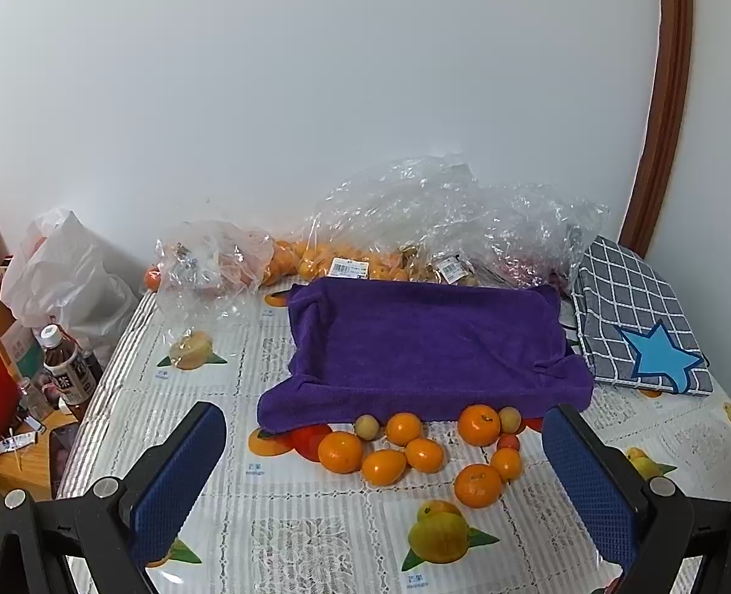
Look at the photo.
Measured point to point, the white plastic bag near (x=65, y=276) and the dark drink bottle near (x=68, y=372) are 6.3 in apart.
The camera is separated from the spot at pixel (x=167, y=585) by 8.0 in.
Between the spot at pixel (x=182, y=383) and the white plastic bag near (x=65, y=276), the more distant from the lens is the white plastic bag near (x=65, y=276).
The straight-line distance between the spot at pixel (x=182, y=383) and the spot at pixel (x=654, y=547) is 17.4 in.
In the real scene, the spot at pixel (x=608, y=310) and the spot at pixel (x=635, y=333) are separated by 2.3 in, point to point.
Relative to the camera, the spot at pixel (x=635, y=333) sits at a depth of 18.9 in.
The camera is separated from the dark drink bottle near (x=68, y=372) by 15.4 in.
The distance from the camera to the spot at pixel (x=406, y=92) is 21.7 in.
